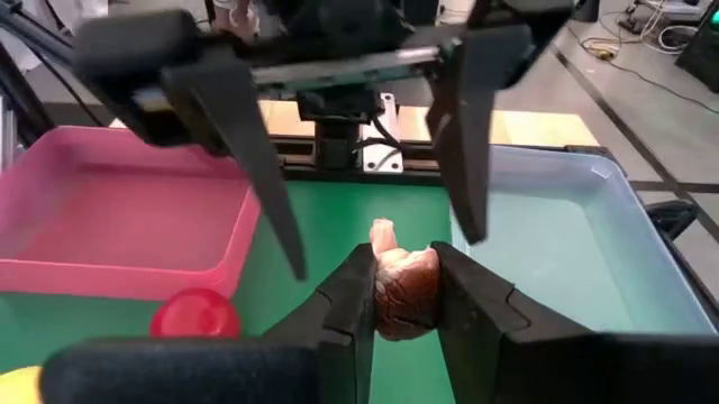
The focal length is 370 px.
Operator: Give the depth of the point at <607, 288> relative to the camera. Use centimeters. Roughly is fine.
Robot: 40
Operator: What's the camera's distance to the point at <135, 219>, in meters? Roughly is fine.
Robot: 0.43
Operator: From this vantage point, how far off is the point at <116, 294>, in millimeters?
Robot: 352
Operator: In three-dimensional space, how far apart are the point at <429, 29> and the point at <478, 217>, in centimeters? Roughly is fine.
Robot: 8
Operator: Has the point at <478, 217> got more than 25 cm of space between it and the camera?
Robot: No
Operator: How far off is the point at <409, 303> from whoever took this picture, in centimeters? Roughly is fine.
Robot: 9
